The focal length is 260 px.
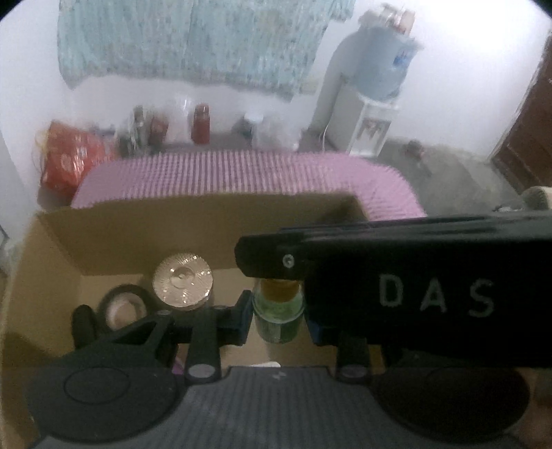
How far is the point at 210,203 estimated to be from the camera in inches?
8.23

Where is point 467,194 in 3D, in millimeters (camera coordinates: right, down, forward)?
(1290, -256, 1432)

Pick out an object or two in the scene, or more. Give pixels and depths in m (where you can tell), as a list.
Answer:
- tape roll (121, 306)
- small bottle (277, 318)
- gold-lidded jar (183, 280)
- cardboard box (138, 238): 0.220 m

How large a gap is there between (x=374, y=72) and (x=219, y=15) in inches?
29.77

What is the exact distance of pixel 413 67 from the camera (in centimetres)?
111.0

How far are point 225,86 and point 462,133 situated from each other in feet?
5.994

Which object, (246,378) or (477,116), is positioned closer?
(246,378)

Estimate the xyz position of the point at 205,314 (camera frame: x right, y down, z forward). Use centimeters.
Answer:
(-3.2, 3.4, 9.9)

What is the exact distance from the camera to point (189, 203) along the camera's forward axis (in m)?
0.203

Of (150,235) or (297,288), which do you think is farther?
(150,235)

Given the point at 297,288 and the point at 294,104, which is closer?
the point at 297,288

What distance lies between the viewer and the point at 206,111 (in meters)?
1.079

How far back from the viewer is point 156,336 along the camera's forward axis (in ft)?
0.244

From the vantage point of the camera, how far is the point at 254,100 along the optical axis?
1.159 meters

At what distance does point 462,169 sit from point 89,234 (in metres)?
2.235

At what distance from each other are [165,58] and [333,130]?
946mm

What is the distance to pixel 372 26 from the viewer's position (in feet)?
2.849

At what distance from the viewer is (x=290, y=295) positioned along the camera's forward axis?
4.39 inches
